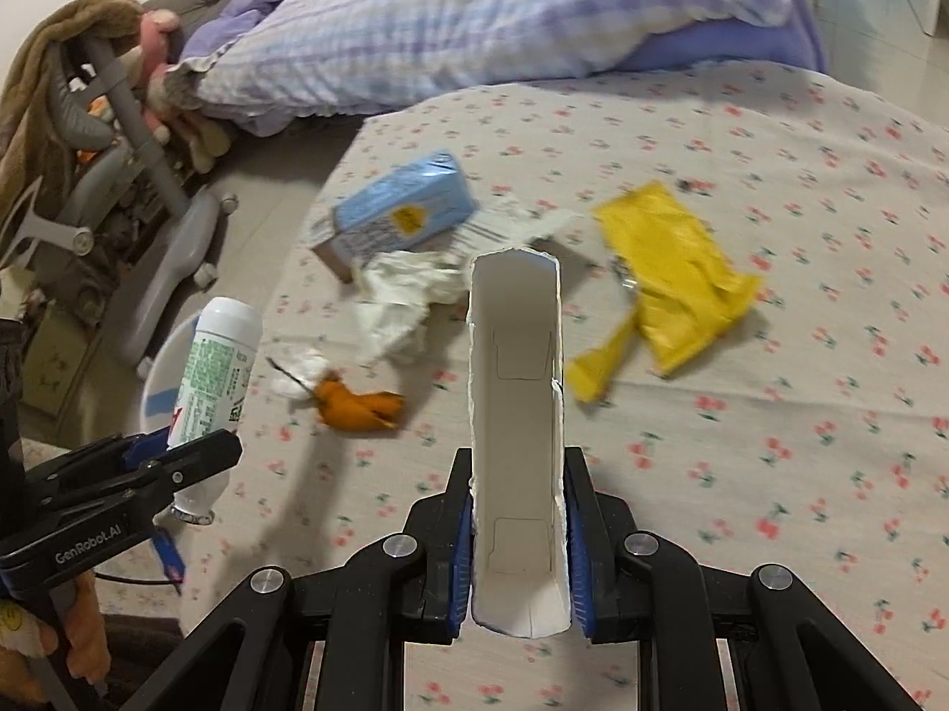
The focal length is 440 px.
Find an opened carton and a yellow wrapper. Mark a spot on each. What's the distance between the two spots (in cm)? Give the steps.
Opened carton: pixel (518, 419), depth ≈ 9.6 cm
Yellow wrapper: pixel (669, 290), depth ≈ 22.8 cm
Gap across the image ≈ 9.3 cm
Depth gap = 22.8 - 9.6 = 13.2 cm
Distance = sqrt(gap across the image^2 + depth gap^2) = sqrt(9.3^2 + 13.2^2) = 16.1 cm
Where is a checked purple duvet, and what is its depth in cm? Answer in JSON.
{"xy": [518, 3], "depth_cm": 34.4}
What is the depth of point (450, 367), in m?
0.26
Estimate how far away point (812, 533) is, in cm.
16.8
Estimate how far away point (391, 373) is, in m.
0.27
